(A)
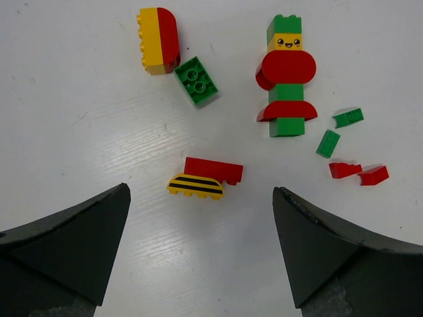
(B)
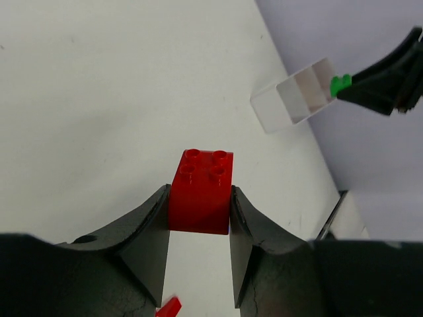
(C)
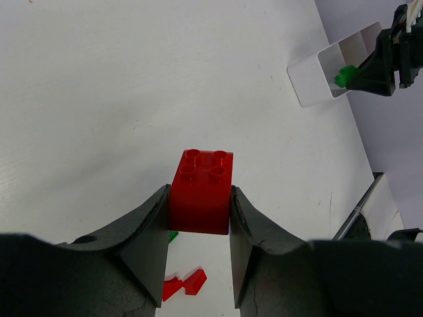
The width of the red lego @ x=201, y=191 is 1.2 in.
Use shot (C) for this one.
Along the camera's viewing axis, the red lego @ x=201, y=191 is 5.2 in out.
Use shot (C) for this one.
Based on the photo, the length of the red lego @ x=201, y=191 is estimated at 1.9 in.
